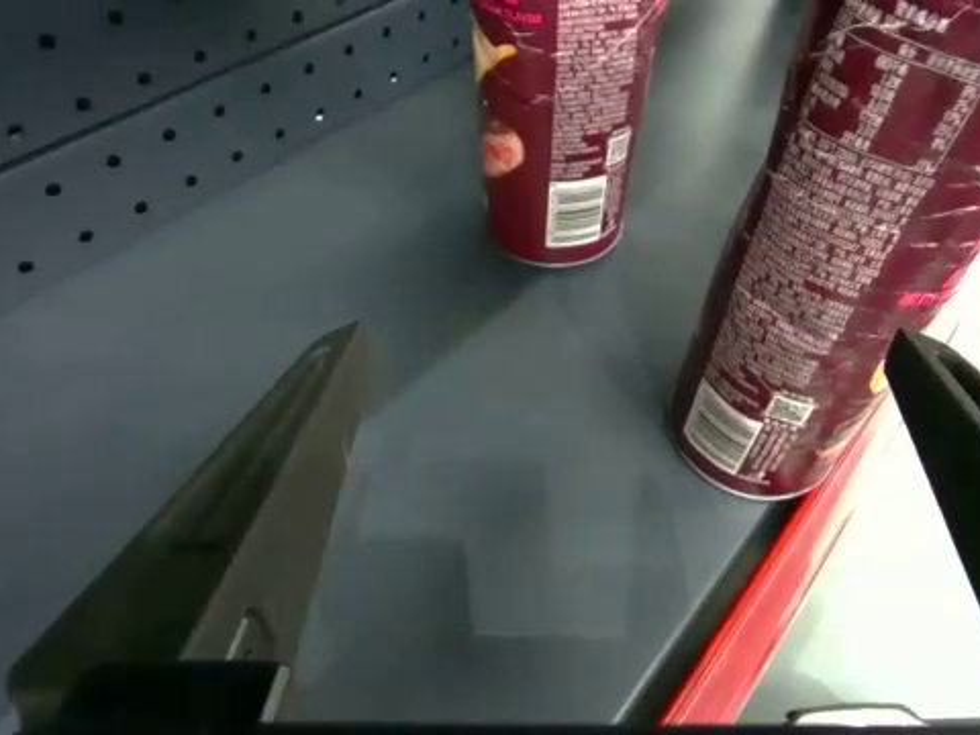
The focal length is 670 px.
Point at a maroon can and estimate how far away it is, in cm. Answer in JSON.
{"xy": [936, 90], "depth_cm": 11.8}
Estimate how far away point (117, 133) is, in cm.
26.8
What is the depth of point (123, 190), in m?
0.28
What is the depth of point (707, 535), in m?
0.23
